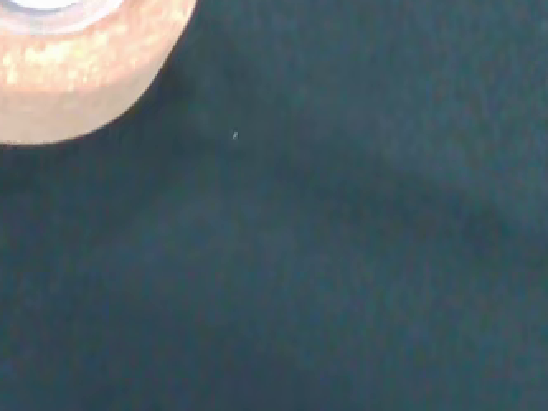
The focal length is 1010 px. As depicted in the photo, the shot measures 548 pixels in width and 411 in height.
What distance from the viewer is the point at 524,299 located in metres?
0.27

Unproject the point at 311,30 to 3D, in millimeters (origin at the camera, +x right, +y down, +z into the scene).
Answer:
(10, -48, 274)

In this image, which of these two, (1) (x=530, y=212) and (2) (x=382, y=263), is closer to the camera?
(2) (x=382, y=263)

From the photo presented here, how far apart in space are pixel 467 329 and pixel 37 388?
110 millimetres

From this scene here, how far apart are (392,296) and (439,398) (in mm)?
27

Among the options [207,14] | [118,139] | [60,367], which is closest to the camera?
[60,367]

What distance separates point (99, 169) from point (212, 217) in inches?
1.17

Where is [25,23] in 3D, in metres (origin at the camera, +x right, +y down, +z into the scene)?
(-0.053, -0.039, 0.210)

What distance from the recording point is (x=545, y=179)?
288 mm

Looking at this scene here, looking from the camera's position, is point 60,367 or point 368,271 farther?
point 368,271

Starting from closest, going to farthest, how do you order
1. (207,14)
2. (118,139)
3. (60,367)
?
1. (60,367)
2. (118,139)
3. (207,14)

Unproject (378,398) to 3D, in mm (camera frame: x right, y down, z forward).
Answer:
(25, 46, 247)

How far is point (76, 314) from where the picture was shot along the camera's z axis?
22.5 cm

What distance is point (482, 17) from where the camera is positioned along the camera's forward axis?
0.30 m

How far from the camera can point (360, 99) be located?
273 millimetres

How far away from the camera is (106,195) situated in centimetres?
23.6

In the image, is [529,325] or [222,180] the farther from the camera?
[529,325]

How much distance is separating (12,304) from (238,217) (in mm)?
59

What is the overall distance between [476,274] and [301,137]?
0.191 ft

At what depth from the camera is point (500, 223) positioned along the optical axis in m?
0.28

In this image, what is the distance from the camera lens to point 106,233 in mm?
234

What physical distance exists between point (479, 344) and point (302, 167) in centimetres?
6.3

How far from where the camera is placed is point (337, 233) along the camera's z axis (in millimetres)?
257
